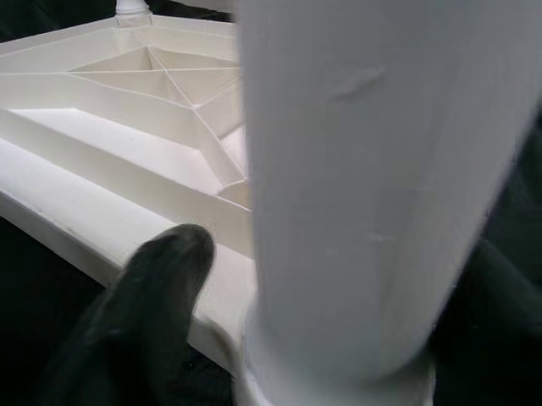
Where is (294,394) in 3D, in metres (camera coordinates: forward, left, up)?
(0.068, -0.004, -0.039)

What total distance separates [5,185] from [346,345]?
18.9 cm

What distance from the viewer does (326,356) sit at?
0.063m

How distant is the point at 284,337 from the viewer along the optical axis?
0.066 meters

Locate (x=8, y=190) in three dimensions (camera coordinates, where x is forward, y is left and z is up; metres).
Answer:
(0.169, 0.131, 0.004)

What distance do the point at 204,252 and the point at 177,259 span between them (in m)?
0.013

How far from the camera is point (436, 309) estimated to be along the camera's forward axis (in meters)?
0.062

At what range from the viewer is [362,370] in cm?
6.3

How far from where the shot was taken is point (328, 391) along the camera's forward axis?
6.6 centimetres

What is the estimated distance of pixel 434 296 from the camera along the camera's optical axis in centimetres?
6.0

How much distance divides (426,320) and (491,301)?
11mm

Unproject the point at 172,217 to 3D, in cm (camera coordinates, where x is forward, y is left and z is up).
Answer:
(15.4, 4.5, -0.9)

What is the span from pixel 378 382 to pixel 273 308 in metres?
0.024

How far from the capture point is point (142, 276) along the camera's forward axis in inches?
2.57

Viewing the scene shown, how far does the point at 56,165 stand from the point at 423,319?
0.201 metres

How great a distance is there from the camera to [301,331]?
0.063 meters

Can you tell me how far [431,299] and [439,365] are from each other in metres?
0.015

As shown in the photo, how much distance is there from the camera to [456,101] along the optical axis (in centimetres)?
5.2
